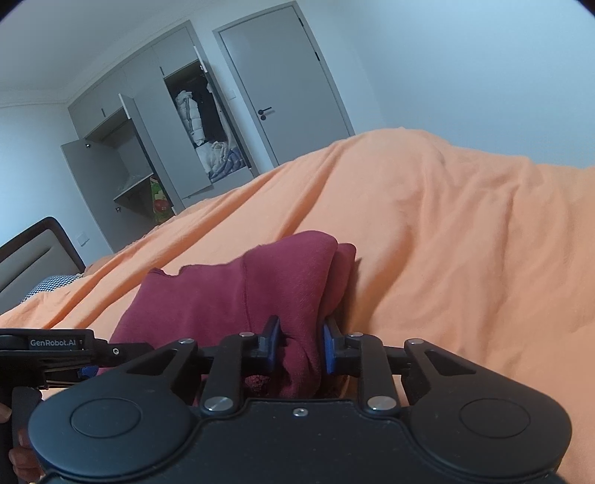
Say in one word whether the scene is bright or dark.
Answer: Bright
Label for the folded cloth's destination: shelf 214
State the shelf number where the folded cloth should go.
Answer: Shelf 214
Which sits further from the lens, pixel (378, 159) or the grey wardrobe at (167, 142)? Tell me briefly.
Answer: The farther one is the grey wardrobe at (167, 142).
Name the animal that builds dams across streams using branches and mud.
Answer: The beaver
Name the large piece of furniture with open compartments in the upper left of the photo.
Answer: A built-in wardrobe
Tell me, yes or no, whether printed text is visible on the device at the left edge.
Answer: Yes, it is
